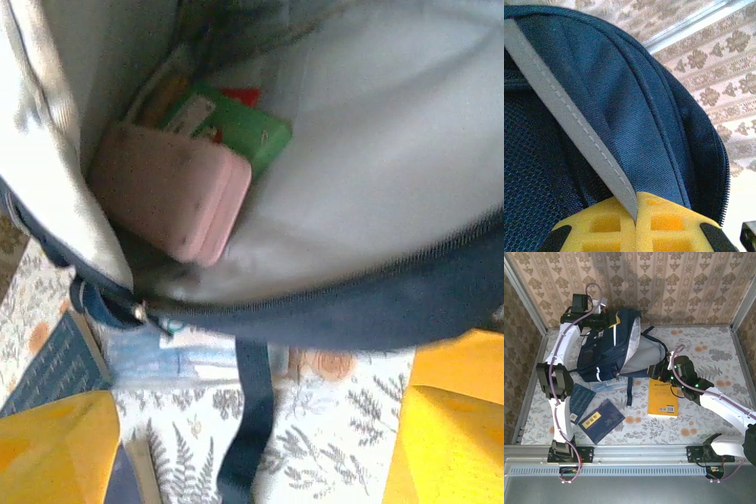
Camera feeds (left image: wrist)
gripper advance to level with the bag strap seen at [257, 419] ... 0.147 metres
